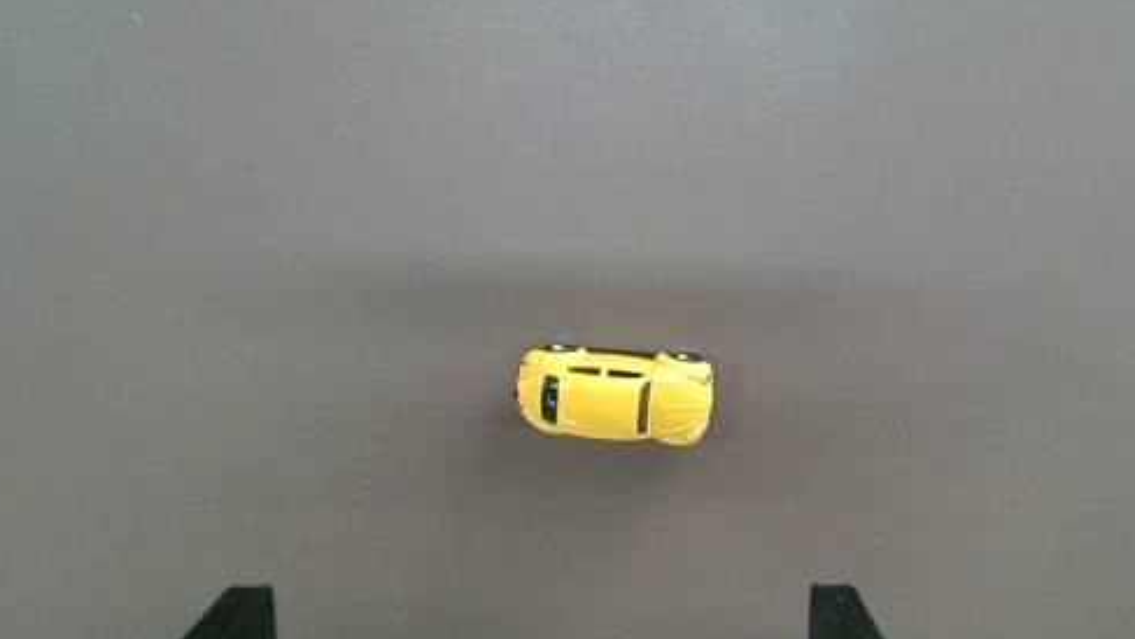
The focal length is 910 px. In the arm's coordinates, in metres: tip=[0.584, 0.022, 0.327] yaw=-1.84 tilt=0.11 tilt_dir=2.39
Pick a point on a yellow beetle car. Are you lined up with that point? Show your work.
Yellow beetle car: pixel (576, 390)
Where the gripper would land: (612, 263)
Gap right in the picture ≈ -0.018 m
Gap up in the picture ≈ -0.059 m
Picture right, in the arm's axes = (cos(yaw), sin(yaw)) = (cos(-1.84), sin(-1.84)) = (-0.266, -0.964)
Picture up, in the arm's axes = (-sin(yaw), cos(yaw)) = (0.964, -0.266)
Move = gap right × picture right + gap up × picture up = -0.018 × (-0.266, -0.964) + (-0.059) × (0.964, -0.266) = (-0.052, 0.033) m
New position = tip + move = (0.584, 0.022) + (-0.052, 0.033) = (0.532, 0.055) m
Distance to move = √((-0.052)² + 0.033²) = 0.062 m
Lined up (within 0.02 m)? 0.062 ≥ 0.02, so no
